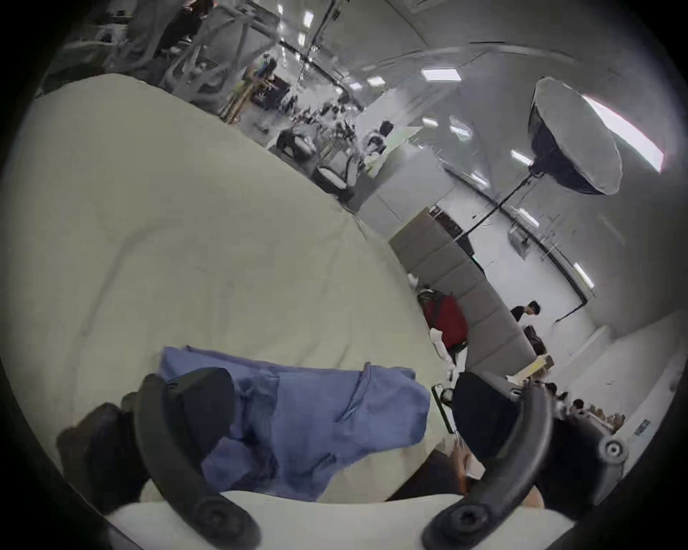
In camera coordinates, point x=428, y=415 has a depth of 39.4 cm.
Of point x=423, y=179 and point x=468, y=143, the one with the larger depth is point x=468, y=143.
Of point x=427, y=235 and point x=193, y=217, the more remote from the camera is point x=427, y=235.
